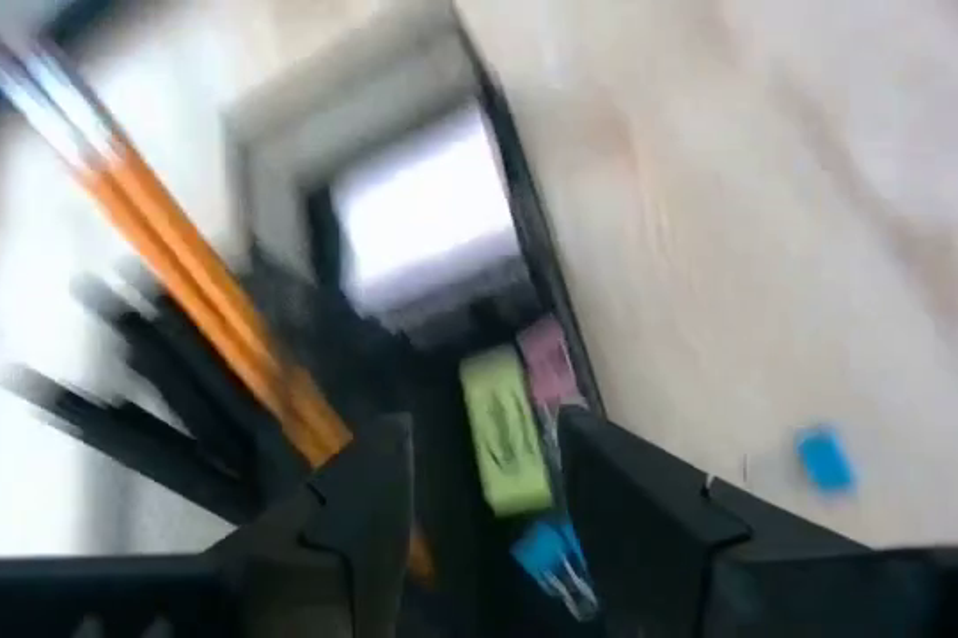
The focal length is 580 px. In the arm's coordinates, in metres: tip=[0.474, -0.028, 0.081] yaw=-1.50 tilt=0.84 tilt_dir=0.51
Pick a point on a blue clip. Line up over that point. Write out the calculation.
Blue clip: pixel (549, 550)
Where the gripper would land: (582, 480)
Error right in the picture ≈ -0.010 m
Error up in the picture ≈ -0.021 m
Picture right, in the arm's axes = (cos(yaw), sin(yaw)) = (cos(-1.50), sin(-1.50)) = (0.071, -0.997)
Picture up, in the arm's axes = (-sin(yaw), cos(yaw)) = (0.997, 0.071)
Move = error right × picture right + error up × picture up = -0.010 × (0.071, -0.997) + (-0.021) × (0.997, 0.071) = (-0.022, 0.008) m
New position = tip + move = (0.474, -0.028) + (-0.022, 0.008) = (0.452, -0.020) m
Length of the move = √((-0.022)² + 0.008²) = 0.023 m
Lined up before moving (within 0.02 m)? 0.023 ≥ 0.02, so no
